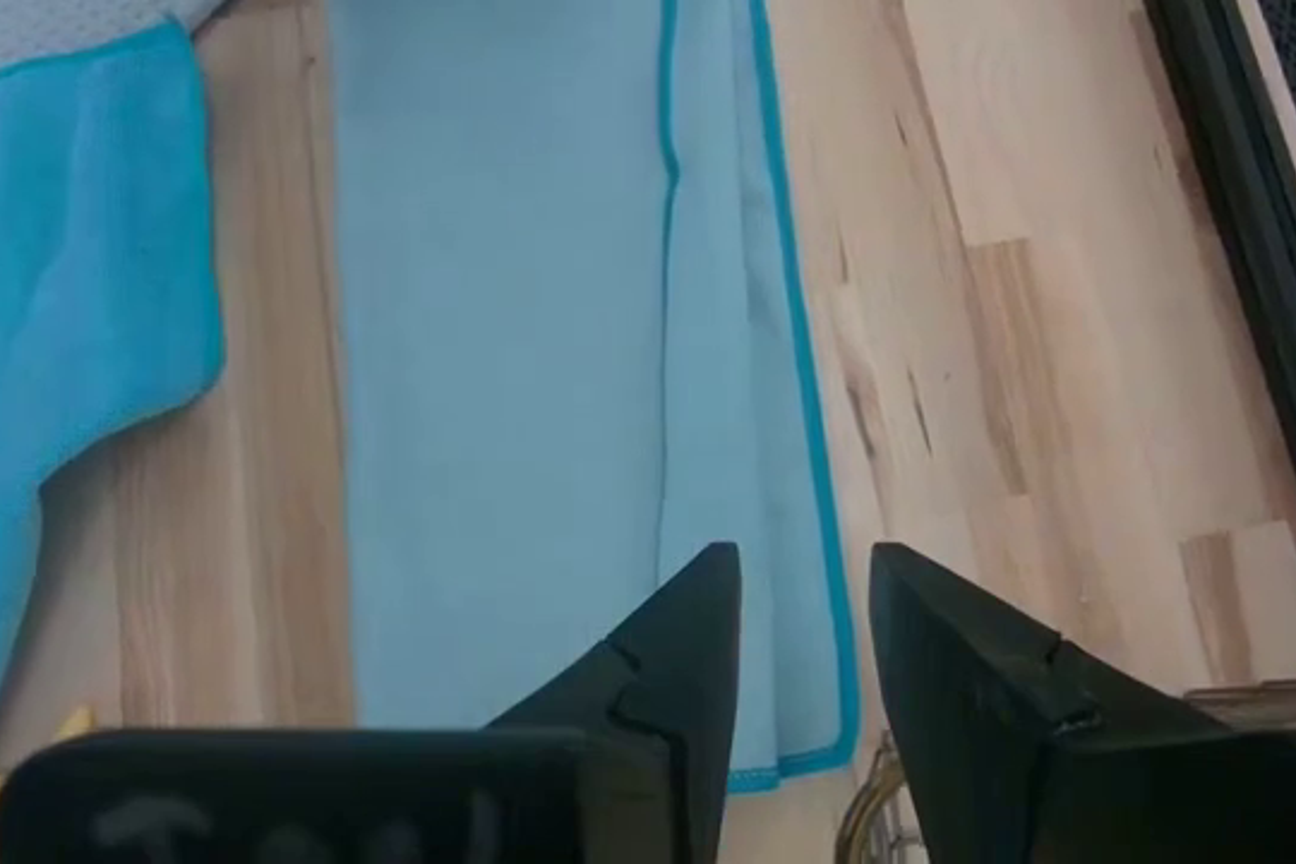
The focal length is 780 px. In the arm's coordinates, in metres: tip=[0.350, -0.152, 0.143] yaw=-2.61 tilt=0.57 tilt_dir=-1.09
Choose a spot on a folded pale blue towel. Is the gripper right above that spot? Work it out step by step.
Folded pale blue towel: at (512, 361)
Going straight down, the gripper lands at: (747, 590)
Error right in the picture ≈ -0.082 m
Error up in the picture ≈ 0.078 m
Picture right, in the arm's axes = (cos(yaw), sin(yaw)) = (cos(-2.61), sin(-2.61)) = (-0.862, -0.507)
Picture up, in the arm's axes = (-sin(yaw), cos(yaw)) = (0.507, -0.862)
Move = error right × picture right + error up × picture up = -0.082 × (-0.862, -0.507) + 0.078 × (0.507, -0.862) = (0.110, -0.026) m
Goal = tip + move = (0.350, -0.152) + (0.110, -0.026) = (0.460, -0.178) m
Distance to move = √(0.110² + (-0.026)²) = 0.113 m
Lined up (within 0.02 m)? 0.113 ≥ 0.02, so no
